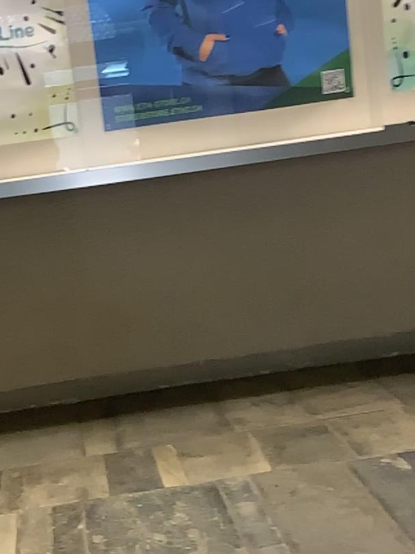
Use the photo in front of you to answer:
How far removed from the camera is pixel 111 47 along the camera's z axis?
346cm

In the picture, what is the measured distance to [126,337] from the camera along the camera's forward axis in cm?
368

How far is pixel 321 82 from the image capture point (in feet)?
11.8

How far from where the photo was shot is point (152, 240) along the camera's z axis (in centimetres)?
364

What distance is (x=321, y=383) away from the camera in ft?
11.8

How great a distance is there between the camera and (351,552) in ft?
7.66

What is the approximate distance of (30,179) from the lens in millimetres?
3399

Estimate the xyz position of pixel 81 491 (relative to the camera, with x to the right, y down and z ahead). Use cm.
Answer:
(-33, 56, 286)

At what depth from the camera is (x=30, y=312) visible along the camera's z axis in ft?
11.8

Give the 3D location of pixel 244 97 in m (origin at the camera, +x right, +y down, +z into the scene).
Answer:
(0.12, -0.59, 3.56)

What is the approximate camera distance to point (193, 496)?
2748 mm
